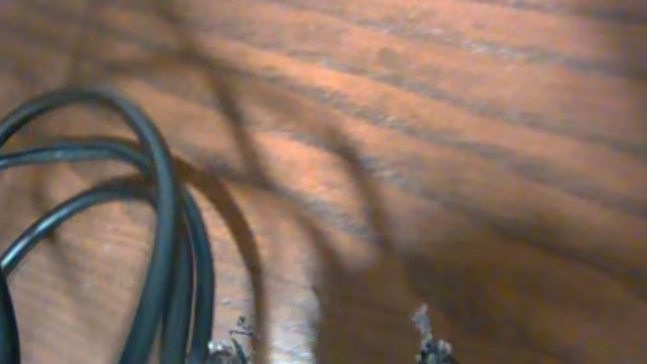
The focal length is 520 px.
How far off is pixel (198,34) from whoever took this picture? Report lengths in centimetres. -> 15.0cm, roughly.
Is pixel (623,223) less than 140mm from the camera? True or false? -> True.
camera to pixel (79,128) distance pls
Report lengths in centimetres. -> 15.6cm or so.
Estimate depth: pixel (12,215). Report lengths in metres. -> Approximately 0.156m.
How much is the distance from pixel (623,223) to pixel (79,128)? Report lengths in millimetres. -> Straight line: 145mm.
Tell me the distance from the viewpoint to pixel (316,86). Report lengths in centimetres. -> Its depth is about 13.6cm.
